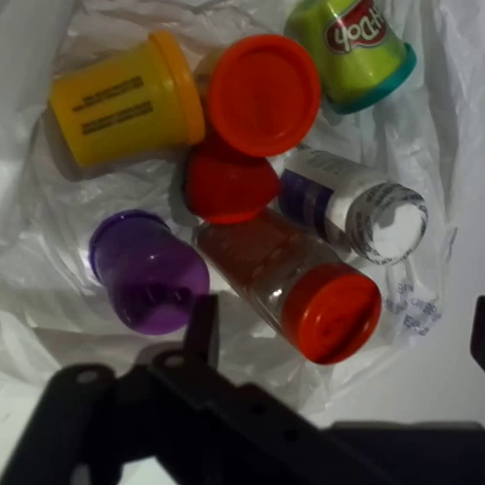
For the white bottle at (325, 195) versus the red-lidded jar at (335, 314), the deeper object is the white bottle.
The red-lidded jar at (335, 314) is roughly 4.3 cm across.
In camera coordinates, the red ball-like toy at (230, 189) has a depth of 23.1 cm.
